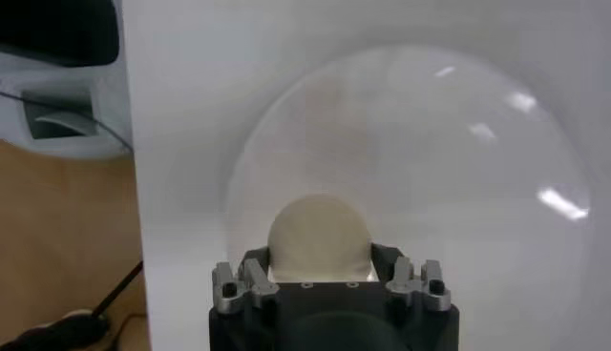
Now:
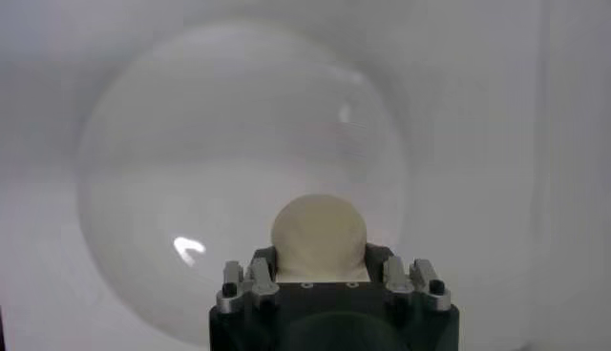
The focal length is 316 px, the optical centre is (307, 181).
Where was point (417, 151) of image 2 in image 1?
[591, 180]
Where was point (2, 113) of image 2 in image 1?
[156, 158]
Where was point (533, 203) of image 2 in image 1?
out of view
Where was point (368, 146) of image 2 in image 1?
[532, 177]
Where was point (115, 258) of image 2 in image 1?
hidden
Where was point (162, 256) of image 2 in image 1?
hidden
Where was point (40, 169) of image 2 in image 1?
[187, 211]
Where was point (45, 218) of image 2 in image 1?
[190, 261]
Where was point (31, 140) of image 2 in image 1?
[180, 183]
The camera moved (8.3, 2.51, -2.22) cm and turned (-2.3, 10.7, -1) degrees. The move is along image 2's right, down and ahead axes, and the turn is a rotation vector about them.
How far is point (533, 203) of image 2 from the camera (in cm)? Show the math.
Same point in image 1: out of view, so can't triangulate
Depth ≈ 40.0 cm
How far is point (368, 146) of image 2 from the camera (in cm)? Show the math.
Same point in image 1: (532, 177)
Lens distortion: small
Corrected for the turn = (532, 177) rotated by (2.3, -10.7, 1) degrees = (453, 168)
Disparity in x = 453 − 368 = 85 px
Pixels from centre = 453 − 307 = 146 px
Depth = (focal length × move right − pixels from centre × move ahead) ÷ disparity = (316 × 8.3 − 146 × (-2.22)) ÷ 85 = (2622.8 − (-324.12)) ÷ 85 = 2946.92 ÷ 85 = 34.7 cm
